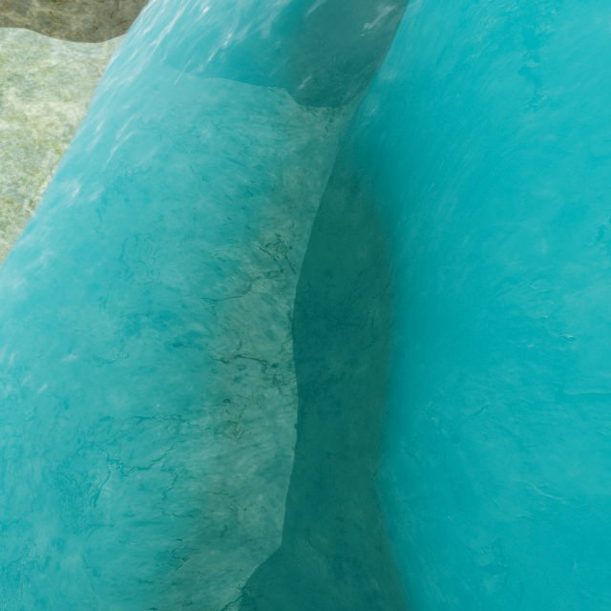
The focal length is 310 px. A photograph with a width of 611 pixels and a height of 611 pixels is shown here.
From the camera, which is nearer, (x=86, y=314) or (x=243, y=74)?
(x=86, y=314)

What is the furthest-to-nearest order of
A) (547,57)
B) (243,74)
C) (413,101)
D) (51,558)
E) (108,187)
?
1. (243,74)
2. (108,187)
3. (51,558)
4. (413,101)
5. (547,57)

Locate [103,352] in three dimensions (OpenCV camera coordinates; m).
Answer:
(-5.70, 1.33, 8.62)

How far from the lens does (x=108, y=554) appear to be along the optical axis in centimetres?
706

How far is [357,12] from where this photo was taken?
14.1m

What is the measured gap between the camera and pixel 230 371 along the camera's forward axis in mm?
9711

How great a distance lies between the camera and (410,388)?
5.49 m

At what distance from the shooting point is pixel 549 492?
10.3ft

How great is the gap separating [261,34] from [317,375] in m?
14.7

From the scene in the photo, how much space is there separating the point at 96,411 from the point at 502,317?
9500 millimetres

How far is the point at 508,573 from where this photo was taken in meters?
3.31

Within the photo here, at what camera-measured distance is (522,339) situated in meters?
3.58

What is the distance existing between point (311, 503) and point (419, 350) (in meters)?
6.19

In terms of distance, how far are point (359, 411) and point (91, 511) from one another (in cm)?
696

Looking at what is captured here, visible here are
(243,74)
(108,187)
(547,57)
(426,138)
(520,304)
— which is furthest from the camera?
(243,74)

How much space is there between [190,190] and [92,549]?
9.88 m

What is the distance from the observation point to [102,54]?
1117cm

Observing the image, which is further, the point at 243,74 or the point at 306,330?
the point at 243,74

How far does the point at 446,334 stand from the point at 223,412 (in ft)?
22.6

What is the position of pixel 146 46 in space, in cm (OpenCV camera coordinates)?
(-598, -975, 1149)

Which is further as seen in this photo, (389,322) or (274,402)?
(274,402)

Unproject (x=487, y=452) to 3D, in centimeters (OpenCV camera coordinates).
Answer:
(220, 179, 370)

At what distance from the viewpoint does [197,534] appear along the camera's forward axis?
26.6 ft
